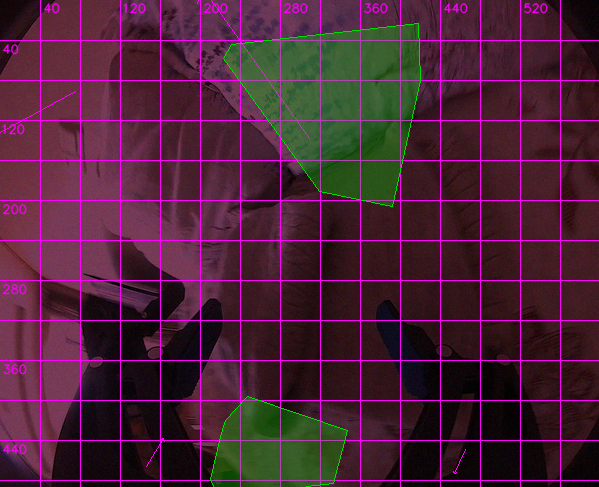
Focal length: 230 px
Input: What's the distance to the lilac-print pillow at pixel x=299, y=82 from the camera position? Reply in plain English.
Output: The lilac-print pillow at pixel x=299, y=82 is at a depth of 155 mm.
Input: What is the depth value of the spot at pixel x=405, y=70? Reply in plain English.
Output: The spot at pixel x=405, y=70 has a depth from the camera of 115 mm.
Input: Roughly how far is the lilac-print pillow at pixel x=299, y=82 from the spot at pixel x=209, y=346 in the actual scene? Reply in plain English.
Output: The segment joining the lilac-print pillow at pixel x=299, y=82 and the spot at pixel x=209, y=346 has a length of 192 mm.
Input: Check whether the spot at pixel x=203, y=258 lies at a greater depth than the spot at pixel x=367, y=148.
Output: Yes
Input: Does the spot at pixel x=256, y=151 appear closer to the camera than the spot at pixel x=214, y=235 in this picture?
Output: Yes
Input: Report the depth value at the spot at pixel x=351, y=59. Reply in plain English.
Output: The scene depth at the spot at pixel x=351, y=59 is 123 mm.
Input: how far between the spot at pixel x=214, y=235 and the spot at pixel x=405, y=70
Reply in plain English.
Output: distance from the spot at pixel x=214, y=235 to the spot at pixel x=405, y=70 is roughly 359 mm
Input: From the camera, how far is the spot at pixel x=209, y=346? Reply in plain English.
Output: Along the camera's viewing axis, the spot at pixel x=209, y=346 is 91 mm out.
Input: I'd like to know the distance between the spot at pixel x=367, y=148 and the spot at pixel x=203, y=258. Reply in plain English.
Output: In the real scene, the spot at pixel x=367, y=148 and the spot at pixel x=203, y=258 are separated by 371 mm, point to point.
